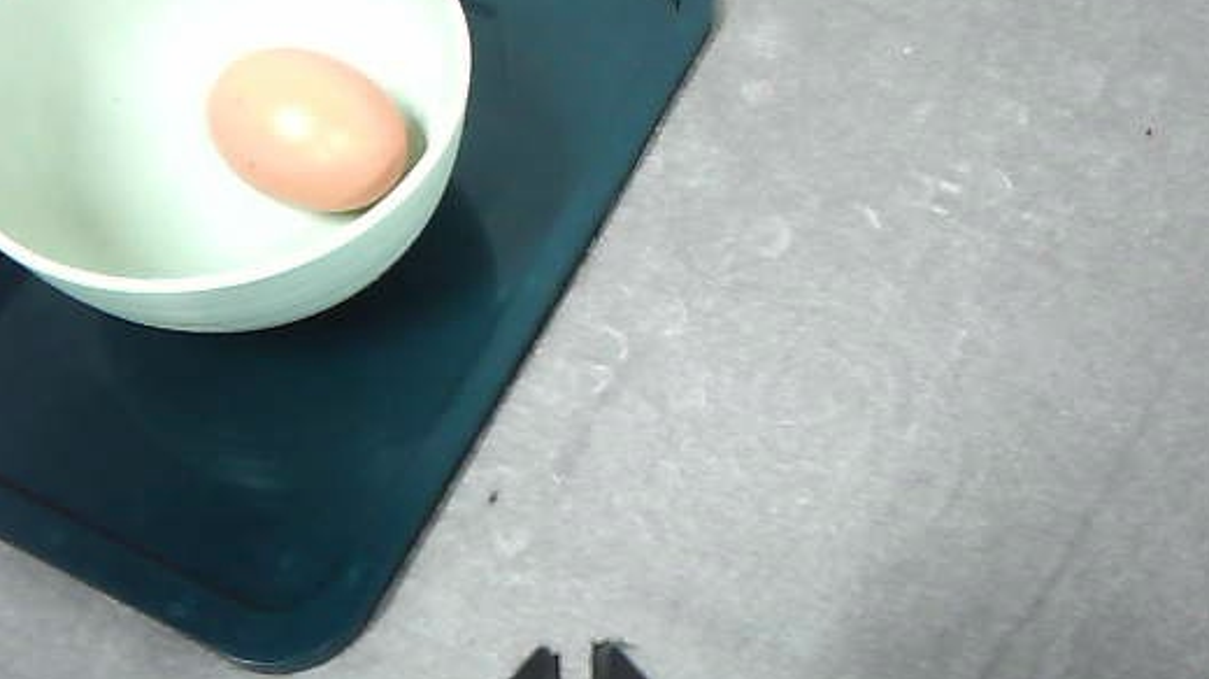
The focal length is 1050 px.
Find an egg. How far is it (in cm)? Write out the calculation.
Pixel: (303, 124)
Edge pixels: (284, 201), (331, 59)
Size in the image = √((331 - 284)² + (201 - 59)²) = 150 px
True size ≈ 4.1 cm
Distance = focal length × true size / size in the image = 1050 × 4.1 / 150 = 28.7 cm
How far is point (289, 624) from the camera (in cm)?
26.0
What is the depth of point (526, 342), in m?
0.30
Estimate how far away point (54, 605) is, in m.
0.27
